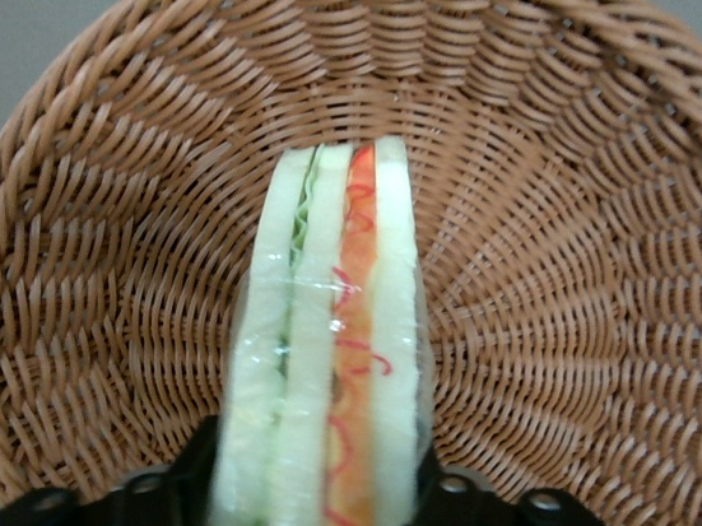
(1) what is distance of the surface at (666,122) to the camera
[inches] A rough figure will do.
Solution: 6
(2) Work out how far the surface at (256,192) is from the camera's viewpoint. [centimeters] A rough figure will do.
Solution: 20
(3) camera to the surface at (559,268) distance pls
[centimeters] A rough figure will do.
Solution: 20
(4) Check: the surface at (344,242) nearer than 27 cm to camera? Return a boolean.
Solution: true
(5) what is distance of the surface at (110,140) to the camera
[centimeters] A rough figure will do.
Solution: 17
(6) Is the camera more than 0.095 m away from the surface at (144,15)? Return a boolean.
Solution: true
